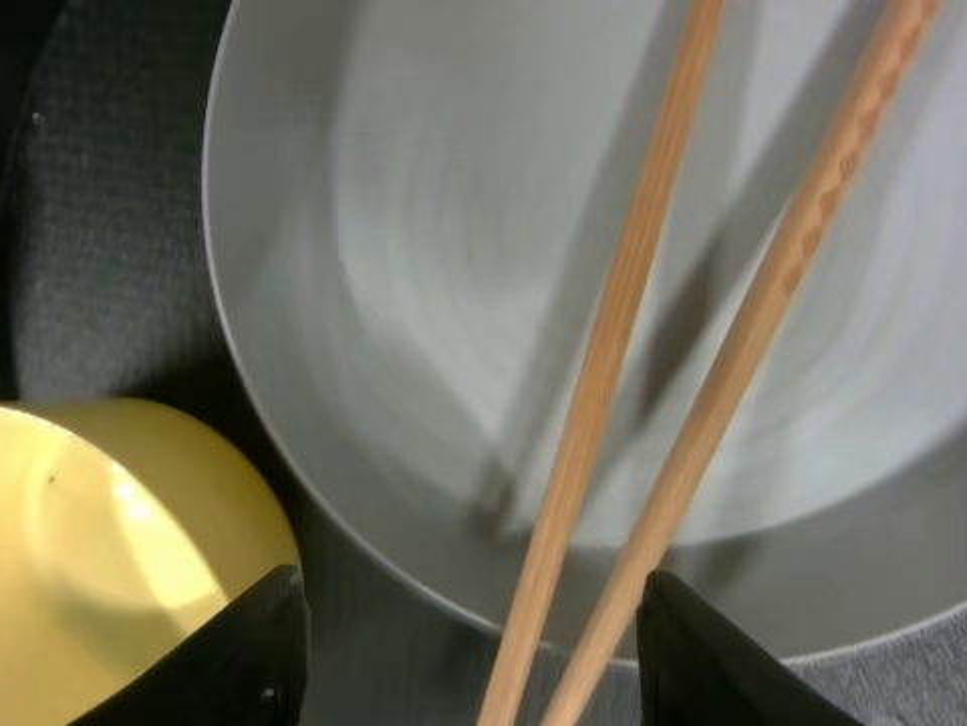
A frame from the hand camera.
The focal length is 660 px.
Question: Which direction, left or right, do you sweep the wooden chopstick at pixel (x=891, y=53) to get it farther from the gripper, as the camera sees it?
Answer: right

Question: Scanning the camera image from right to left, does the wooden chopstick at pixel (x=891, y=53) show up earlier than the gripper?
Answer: yes

